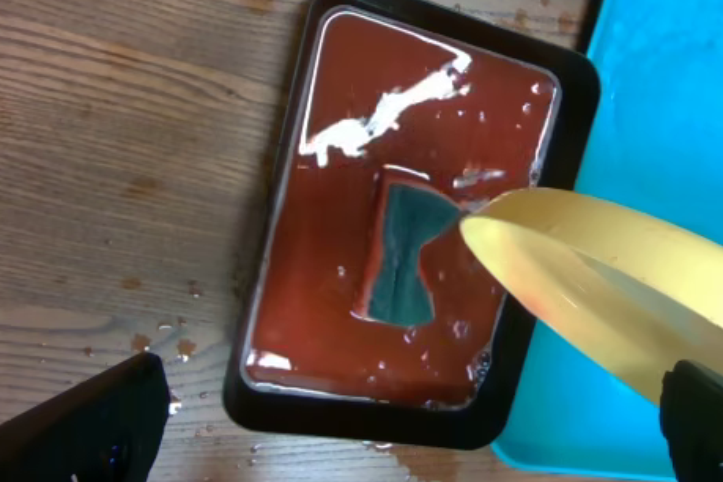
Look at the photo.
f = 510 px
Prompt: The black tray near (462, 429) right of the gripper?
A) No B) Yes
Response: B

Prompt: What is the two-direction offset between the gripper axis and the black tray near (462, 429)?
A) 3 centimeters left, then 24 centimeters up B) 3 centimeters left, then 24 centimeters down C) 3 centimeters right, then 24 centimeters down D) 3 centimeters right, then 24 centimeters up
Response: C

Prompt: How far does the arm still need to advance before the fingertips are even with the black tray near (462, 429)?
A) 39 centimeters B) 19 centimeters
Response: B

